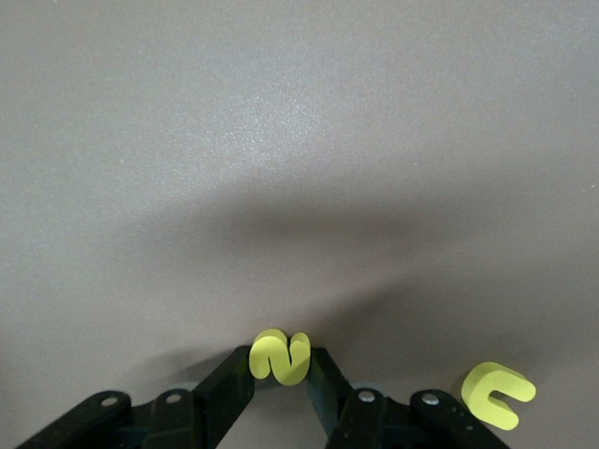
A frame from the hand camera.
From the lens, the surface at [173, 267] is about 5.8 in away.
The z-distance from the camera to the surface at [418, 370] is 6.0 in.
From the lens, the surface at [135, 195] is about 5.6 in away.
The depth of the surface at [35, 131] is 5.5 in.
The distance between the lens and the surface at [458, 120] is 5.5 in.
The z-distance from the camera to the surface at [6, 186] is 5.6 in.
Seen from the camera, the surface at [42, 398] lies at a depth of 6.0 in.
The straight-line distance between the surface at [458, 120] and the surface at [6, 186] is 7.0 in.
